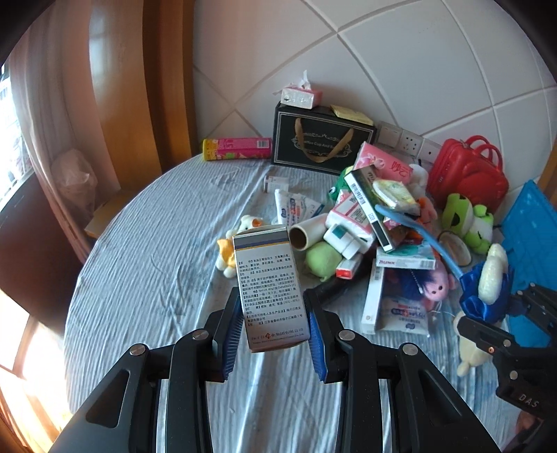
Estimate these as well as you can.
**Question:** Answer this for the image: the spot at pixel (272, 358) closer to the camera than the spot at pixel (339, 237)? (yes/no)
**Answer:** Yes

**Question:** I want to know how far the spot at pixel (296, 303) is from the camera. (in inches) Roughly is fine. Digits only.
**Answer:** 4

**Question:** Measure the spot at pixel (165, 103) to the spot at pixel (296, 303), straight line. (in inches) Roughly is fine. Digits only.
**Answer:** 29

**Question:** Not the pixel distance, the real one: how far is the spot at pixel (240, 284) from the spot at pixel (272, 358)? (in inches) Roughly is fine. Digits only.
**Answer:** 9

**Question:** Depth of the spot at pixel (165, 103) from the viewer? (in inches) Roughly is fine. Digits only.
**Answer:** 21

